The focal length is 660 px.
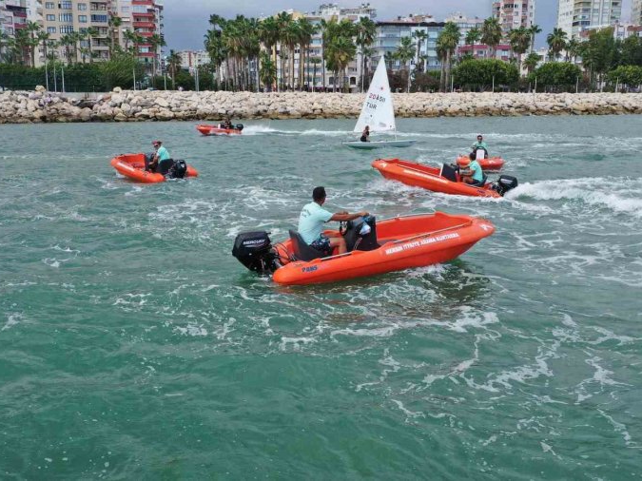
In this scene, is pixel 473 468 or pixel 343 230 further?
pixel 343 230

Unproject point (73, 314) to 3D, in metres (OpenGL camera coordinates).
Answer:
(-3.84, -1.14, -10.11)

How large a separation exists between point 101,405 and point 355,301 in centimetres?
456

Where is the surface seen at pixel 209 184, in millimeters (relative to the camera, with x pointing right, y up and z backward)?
(-3935, 1967, -23210)

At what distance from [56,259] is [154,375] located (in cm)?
611

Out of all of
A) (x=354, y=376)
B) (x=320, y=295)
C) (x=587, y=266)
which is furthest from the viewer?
(x=587, y=266)

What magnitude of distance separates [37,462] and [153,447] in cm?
111

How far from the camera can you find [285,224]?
54.3 ft

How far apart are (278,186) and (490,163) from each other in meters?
8.58

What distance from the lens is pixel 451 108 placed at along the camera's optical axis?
71147 millimetres

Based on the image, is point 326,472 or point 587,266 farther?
point 587,266

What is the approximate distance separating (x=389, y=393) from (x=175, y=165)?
56.3ft

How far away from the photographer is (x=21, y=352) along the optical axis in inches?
345

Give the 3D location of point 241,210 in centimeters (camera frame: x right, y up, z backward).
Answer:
(-227, 85, -1866)

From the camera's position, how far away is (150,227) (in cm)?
1616

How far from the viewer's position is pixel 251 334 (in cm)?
948

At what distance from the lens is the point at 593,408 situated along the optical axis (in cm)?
746

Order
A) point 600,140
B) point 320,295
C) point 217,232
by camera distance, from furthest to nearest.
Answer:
point 600,140 → point 217,232 → point 320,295

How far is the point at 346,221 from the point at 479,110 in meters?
64.1

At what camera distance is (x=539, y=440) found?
680 centimetres

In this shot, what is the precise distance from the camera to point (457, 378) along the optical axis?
8.13 metres

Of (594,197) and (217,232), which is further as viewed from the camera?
(594,197)

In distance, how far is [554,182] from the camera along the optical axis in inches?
903
